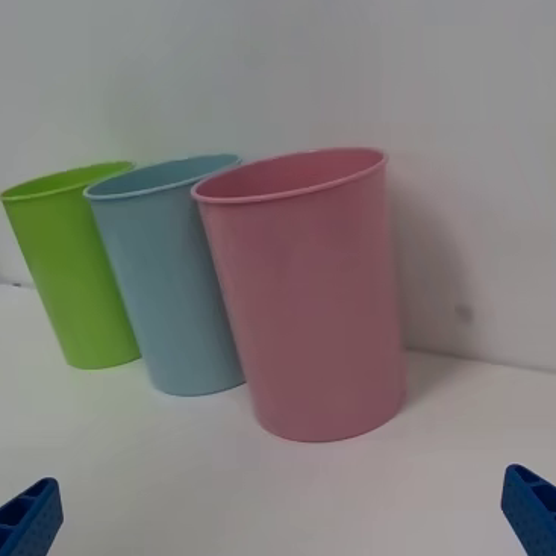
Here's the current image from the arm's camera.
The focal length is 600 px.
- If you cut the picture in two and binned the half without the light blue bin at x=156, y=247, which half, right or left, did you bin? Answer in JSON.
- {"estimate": "right"}
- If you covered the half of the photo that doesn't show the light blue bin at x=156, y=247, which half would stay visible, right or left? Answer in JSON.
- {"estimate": "left"}
